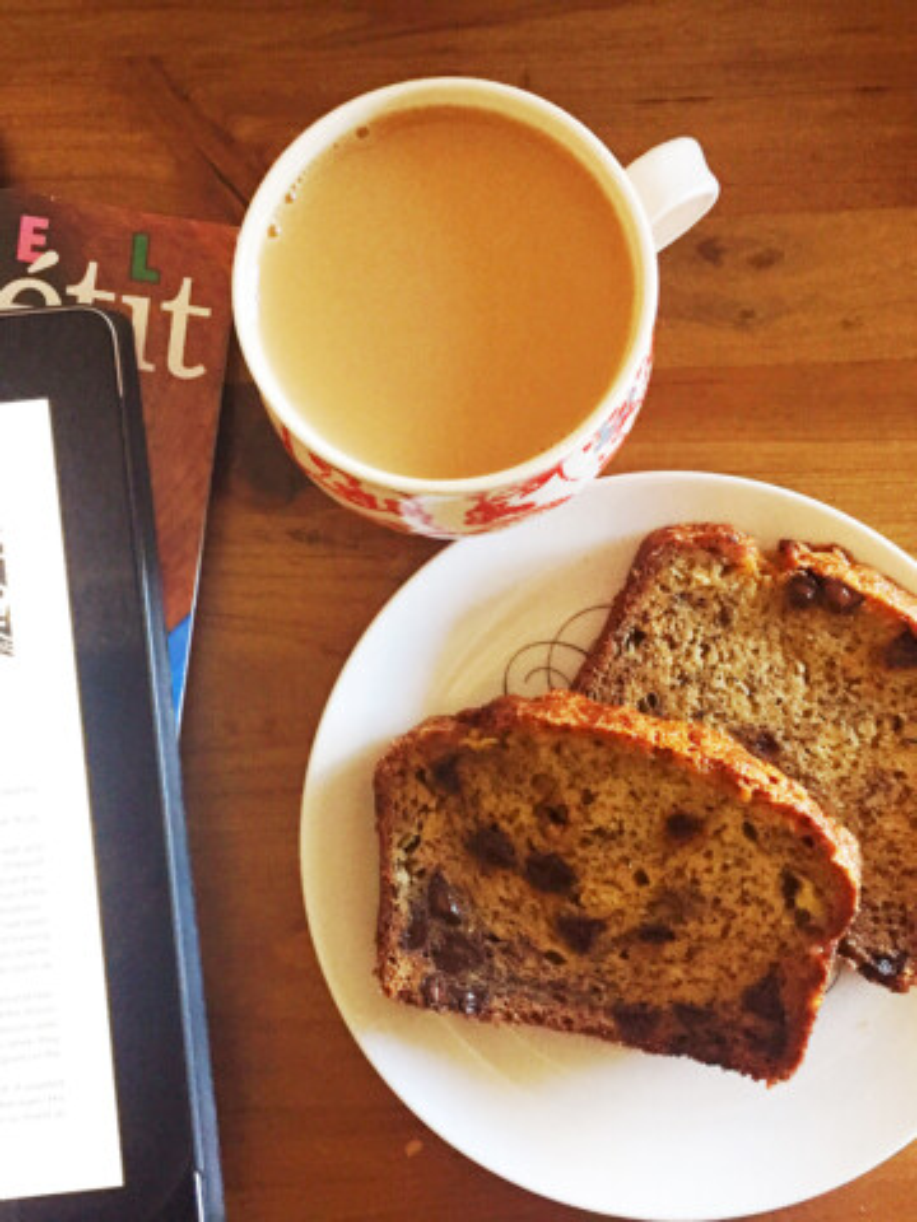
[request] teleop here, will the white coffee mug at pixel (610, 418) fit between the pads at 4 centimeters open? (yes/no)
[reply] no
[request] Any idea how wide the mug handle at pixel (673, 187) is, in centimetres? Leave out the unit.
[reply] 2.1
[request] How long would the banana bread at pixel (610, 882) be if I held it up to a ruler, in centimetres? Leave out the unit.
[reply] 10.8
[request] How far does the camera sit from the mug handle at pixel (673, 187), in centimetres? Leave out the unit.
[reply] 41.7
